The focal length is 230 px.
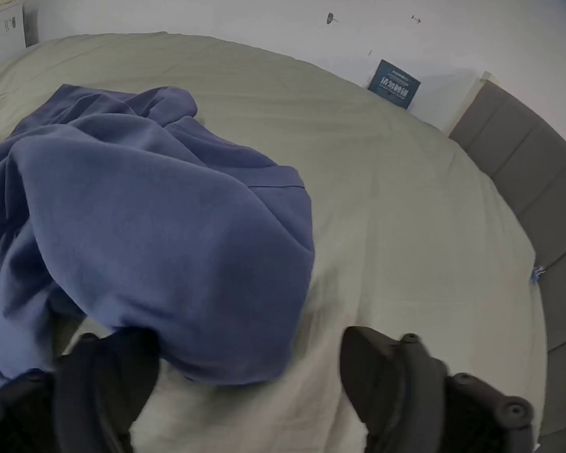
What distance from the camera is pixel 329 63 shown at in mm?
678

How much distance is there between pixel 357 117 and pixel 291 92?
11.7 cm

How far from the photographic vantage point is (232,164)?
150 millimetres

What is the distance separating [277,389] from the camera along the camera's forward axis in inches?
3.89

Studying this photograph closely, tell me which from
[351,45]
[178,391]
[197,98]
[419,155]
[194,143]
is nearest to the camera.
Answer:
[178,391]

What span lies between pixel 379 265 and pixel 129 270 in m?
0.17

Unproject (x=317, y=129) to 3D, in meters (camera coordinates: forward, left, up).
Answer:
(0.262, -0.045, 0.118)

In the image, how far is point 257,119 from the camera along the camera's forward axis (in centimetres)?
23.3

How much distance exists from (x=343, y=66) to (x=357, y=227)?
0.78 m

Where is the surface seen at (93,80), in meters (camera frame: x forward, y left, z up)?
(0.206, 0.272, 0.225)

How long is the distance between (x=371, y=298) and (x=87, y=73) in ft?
1.63

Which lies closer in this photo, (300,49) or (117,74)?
(117,74)

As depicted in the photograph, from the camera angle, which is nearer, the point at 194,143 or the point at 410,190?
the point at 194,143

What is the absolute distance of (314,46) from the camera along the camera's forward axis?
2.086 ft

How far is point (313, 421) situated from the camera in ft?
0.31

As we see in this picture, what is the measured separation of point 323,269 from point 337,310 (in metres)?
0.03

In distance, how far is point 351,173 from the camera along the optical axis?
0.23 metres

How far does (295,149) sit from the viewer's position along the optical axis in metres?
0.22

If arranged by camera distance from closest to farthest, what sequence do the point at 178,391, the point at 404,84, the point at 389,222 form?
1. the point at 178,391
2. the point at 389,222
3. the point at 404,84

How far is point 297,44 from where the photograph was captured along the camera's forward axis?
639mm

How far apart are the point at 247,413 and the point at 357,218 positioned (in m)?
0.16

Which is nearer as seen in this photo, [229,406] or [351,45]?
[229,406]

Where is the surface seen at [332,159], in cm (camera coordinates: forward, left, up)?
(23.1, -5.4, 7.1)
